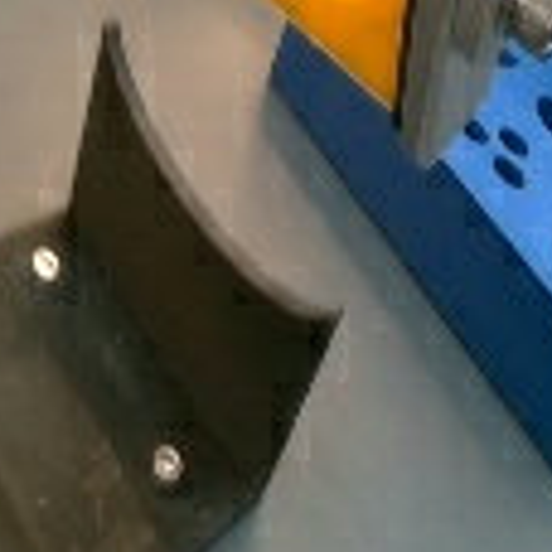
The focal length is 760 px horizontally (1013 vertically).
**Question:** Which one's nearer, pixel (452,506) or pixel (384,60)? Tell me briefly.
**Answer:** Pixel (384,60).

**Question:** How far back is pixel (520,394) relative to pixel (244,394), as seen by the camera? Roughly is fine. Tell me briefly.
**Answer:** Roughly 9 centimetres.

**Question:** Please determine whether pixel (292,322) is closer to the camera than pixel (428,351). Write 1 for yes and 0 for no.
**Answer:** 1

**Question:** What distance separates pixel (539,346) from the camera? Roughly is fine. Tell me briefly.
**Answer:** Somewhere near 34 centimetres.

